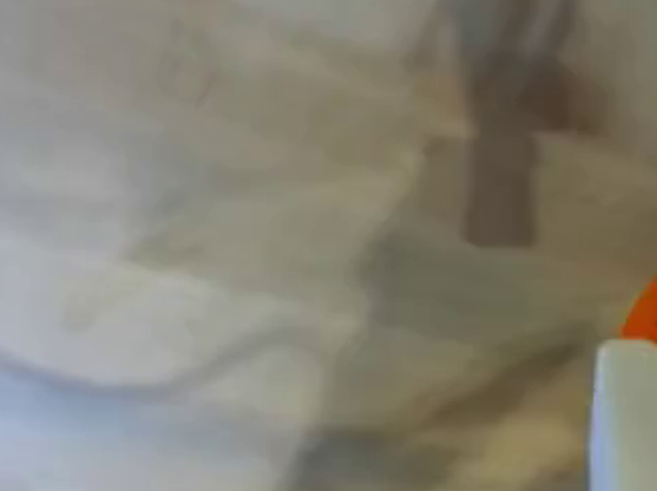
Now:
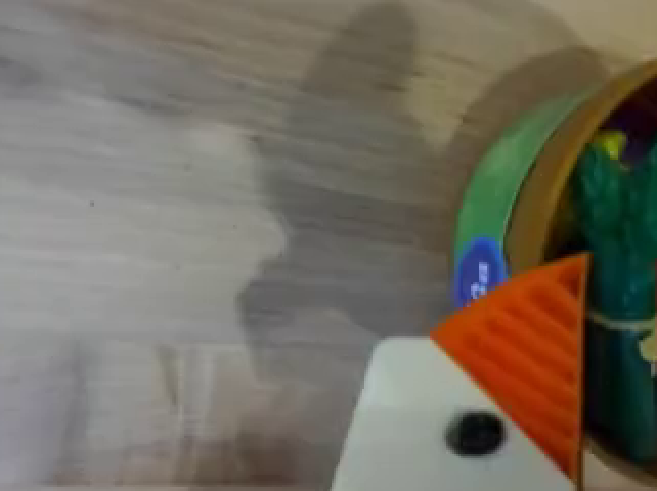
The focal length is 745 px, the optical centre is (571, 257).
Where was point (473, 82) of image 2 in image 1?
out of view
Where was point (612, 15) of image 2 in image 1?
out of view
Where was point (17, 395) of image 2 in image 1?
out of view
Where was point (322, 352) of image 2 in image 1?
[654, 13]
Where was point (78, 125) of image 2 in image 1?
out of view
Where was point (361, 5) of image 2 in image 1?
out of view
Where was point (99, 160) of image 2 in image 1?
out of view
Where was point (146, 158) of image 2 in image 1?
out of view
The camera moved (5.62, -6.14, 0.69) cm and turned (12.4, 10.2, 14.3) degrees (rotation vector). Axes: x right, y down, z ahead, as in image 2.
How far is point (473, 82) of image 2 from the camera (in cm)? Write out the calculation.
Match in image 1: out of view, so can't triangulate
Depth by eye ≈ 28.6 cm
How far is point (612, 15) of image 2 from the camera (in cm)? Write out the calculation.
Match in image 1: out of view, so can't triangulate
Depth by eye ≈ 31.4 cm
